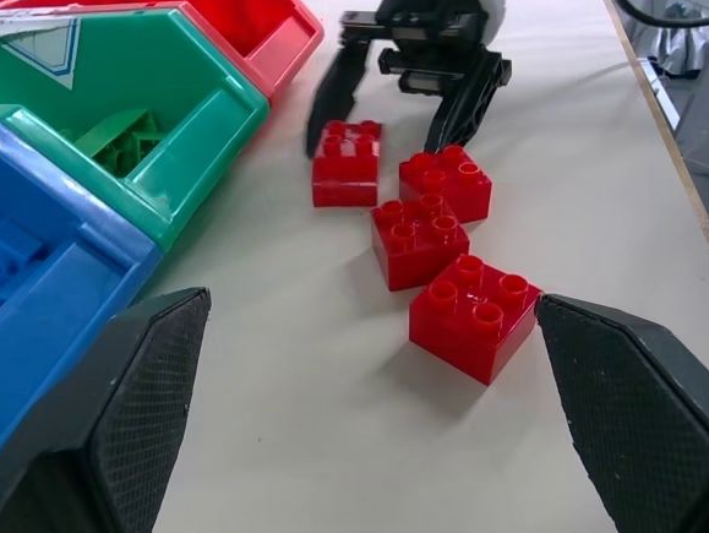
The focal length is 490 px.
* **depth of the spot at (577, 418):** 9 cm.
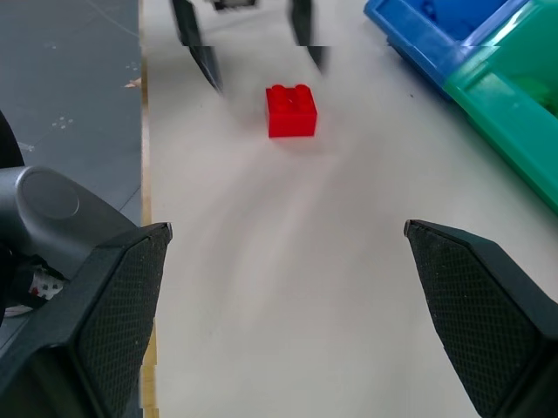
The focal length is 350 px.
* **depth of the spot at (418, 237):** 10 cm.
